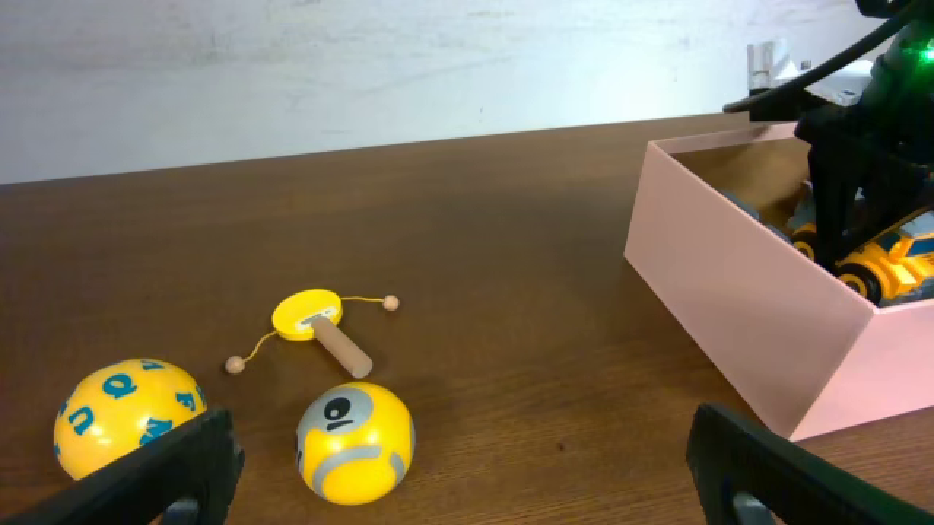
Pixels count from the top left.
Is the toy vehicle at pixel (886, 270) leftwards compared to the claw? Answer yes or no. No.
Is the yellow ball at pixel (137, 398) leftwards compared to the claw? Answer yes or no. Yes.
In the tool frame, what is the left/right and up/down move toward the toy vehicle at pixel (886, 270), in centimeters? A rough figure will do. The in-plane displacement from the gripper axis to the toy vehicle at pixel (886, 270) amounts to 25 cm to the right and 5 cm down.
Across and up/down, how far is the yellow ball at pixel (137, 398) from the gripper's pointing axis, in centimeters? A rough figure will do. You'd move 16 cm to the left and 8 cm down.
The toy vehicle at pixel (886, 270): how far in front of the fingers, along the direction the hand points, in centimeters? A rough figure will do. Roughly 18 cm ahead of the tips.
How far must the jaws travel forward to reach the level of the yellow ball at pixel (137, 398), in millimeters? Approx. 101 mm.
